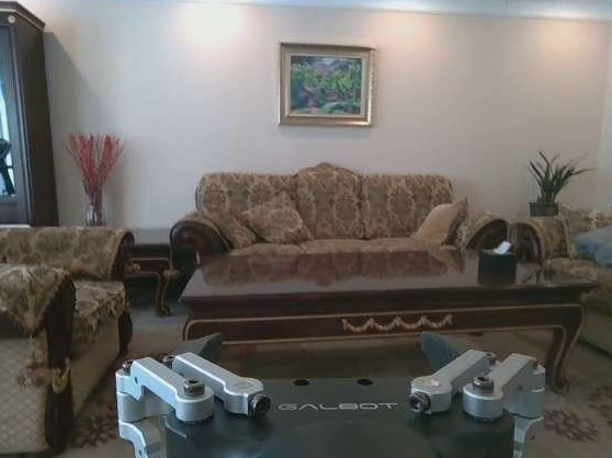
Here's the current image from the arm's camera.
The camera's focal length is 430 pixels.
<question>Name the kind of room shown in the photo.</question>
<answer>The photo shows a living room with ornate, traditional furniture.</answer>
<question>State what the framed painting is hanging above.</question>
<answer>The framed painting is hanging on the wall above the patterned sofa.</answer>
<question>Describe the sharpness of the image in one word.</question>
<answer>Soft</answer>
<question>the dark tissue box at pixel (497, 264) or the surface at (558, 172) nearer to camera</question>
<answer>dark tissue box at pixel (497, 264)</answer>
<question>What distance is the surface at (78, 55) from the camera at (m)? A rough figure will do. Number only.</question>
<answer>3.2</answer>
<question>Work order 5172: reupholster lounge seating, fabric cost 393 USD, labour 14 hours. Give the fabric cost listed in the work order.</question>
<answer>The fabric cost listed is 393 USD.</answer>
